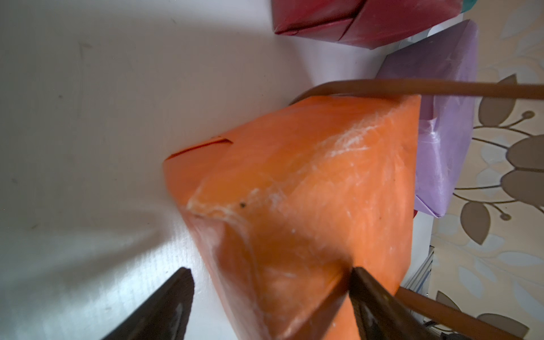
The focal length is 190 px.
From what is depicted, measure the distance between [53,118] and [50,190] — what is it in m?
0.028

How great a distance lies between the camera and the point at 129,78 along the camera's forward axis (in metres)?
0.090

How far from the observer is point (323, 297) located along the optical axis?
0.075 m

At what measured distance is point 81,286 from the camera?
0.090m

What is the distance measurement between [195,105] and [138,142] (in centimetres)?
3.4

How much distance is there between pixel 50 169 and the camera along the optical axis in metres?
0.079

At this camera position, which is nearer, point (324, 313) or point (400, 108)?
point (324, 313)

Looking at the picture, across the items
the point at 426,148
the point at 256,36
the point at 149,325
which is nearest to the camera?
the point at 149,325

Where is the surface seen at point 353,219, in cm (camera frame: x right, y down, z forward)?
(3.5, 2.0, 8.2)

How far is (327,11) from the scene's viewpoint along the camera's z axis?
113 millimetres

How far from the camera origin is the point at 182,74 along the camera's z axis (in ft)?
0.337

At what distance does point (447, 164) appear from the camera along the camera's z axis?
179 mm

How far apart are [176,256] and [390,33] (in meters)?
0.223

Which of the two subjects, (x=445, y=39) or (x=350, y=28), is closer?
(x=350, y=28)

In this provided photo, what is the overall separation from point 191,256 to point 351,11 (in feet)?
0.562

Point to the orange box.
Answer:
[294, 191]

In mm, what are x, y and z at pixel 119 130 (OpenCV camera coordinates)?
(-72, -18, 91)

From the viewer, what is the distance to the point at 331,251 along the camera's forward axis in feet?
0.246
